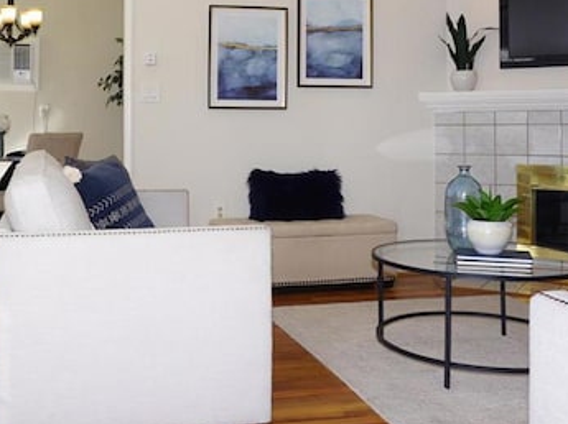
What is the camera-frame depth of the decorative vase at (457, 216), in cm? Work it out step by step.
Edges: (468, 164), (453, 251)
Real size across the line of sight ≈ 40.8 cm
Apparent size = √((468 − 453)² + (251 − 164)²) = 88 px
Focal length ≈ 720 px
Distance = focal length × real size ÷ apparent size = 720 × 40.8 ÷ 88 = 333.8 cm
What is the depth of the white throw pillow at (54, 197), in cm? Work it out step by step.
Edges: (4, 218), (89, 219)
Real size across the line of sight ≈ 26.3 cm
Apparent size = √((89 − 4)² + (219 − 218)²) = 85 px
Distance = focal length × real size ÷ apparent size = 720 × 26.3 ÷ 85 = 222.8 cm
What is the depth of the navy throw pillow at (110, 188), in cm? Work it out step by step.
Edges: (67, 162), (153, 226)
Real size across the line of sight ≈ 41.3 cm
Apparent size = √((153 − 67)² + (226 − 162)²) = 107 px
Distance = focal length × real size ÷ apparent size = 720 × 41.3 ÷ 107 = 277.9 cm
